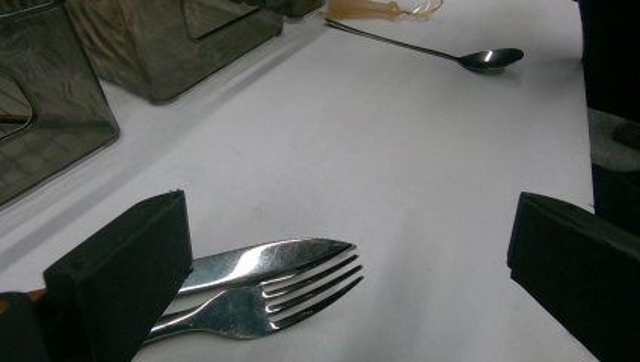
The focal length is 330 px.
Q: At which pixel can you see a fork, and how far away, in metres?
A: 257,300, 0.14 meters
Q: I want to know how far the spot at 35,314 is from the camera. A rough figure will do.
A: Looks like 0.05 meters.
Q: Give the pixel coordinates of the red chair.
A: I don't see the red chair anywhere in the frame.
Q: Give a pixel on the spoon, and its distance along the optical axis in metres.
A: 489,59, 0.28 meters
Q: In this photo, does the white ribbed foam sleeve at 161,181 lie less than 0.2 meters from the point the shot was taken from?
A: No white ribbed foam sleeve in view, so I can't say.
Q: Which is farther away in this picture, the spot at 384,223 or the knife at 264,261?
A: The spot at 384,223, by depth.
